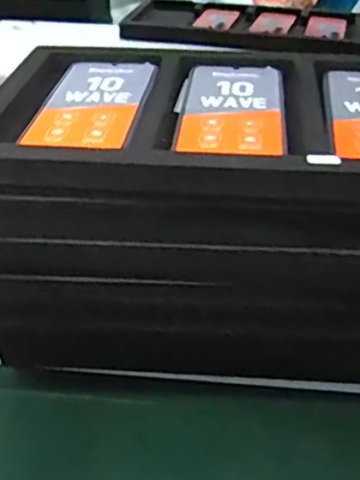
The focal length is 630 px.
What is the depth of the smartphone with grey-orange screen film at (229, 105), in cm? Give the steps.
Edges: (175, 137), (285, 136)
True size across the view ≈ 8.6 cm
Size in the image = sqrt((285 - 175)^2 + (137 - 136)^2) = 110 px
Depth = focal length * true size / size in the image = 630 * 8.6 / 110 = 49.3 cm
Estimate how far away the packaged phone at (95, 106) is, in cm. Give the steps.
Edges: (17, 143), (157, 67)
True size across the view ≈ 12.5 cm
Size in the image = sqrt((157 - 17)^2 + (143 - 67)^2) = 159 px
Depth = focal length * true size / size in the image = 630 * 12.5 / 159 = 49.5 cm
